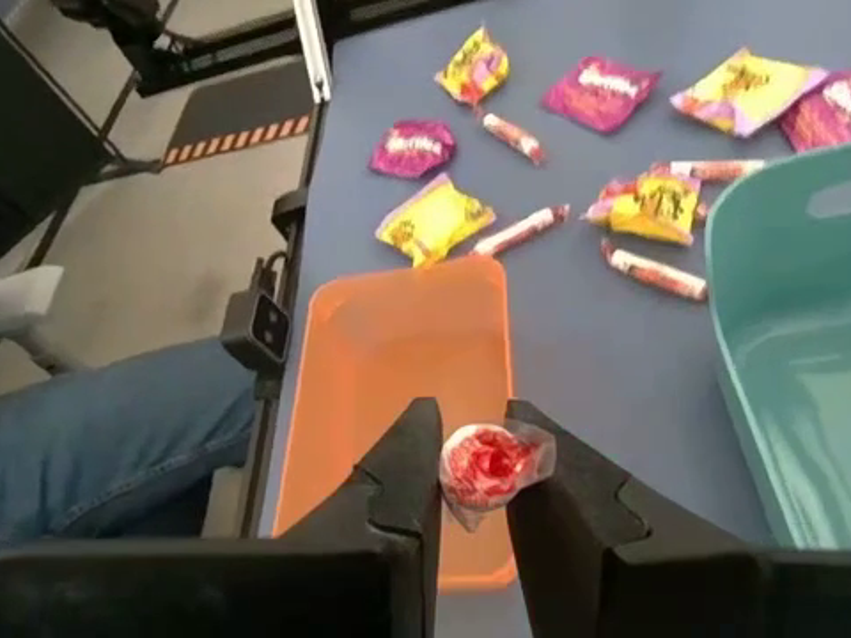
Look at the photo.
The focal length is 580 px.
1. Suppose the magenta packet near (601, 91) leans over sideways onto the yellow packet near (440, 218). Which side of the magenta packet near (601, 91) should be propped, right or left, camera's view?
left
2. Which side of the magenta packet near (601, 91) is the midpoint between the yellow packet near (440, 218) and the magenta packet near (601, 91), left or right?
left
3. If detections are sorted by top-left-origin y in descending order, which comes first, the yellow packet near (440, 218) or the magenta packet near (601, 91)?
the yellow packet
